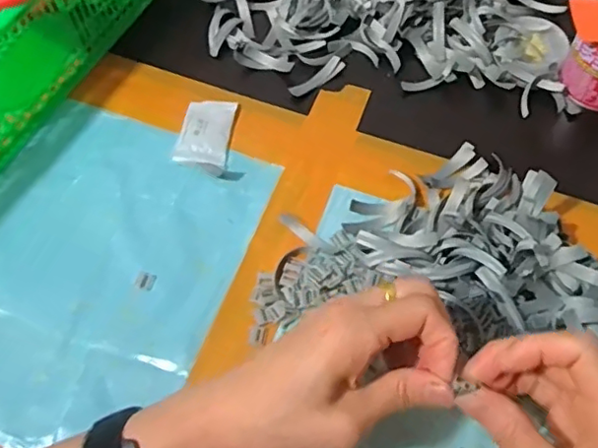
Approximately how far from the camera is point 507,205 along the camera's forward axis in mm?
415

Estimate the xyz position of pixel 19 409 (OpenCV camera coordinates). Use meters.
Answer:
(-0.170, 0.112, 0.388)

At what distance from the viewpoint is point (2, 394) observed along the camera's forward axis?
393 millimetres

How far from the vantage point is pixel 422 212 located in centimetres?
43.5

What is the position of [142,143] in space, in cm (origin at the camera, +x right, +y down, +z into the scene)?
(-12.2, -6.4, 47.5)

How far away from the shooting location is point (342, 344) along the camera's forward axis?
0.936 feet

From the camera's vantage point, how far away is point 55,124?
1.634 ft

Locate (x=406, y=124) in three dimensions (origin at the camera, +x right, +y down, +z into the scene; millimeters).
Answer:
(90, -83, 481)

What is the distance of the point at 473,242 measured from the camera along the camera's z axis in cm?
40.0

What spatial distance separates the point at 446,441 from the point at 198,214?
23.2 cm

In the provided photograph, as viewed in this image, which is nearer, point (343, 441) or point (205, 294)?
point (343, 441)

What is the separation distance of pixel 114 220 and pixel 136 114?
4.32 inches

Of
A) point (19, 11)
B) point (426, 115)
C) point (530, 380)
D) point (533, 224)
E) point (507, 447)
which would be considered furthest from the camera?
point (426, 115)

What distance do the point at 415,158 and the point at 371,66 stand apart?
103 mm

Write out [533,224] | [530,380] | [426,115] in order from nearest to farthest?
[530,380] → [533,224] → [426,115]

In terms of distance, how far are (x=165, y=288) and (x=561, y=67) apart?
1.233 ft

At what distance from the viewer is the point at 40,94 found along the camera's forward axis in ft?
1.645

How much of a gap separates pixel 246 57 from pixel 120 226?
0.611 feet

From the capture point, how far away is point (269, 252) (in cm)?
42.8

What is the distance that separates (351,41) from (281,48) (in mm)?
64

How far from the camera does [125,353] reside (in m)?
0.404

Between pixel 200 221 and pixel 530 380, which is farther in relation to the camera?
pixel 200 221

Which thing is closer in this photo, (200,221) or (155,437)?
(155,437)
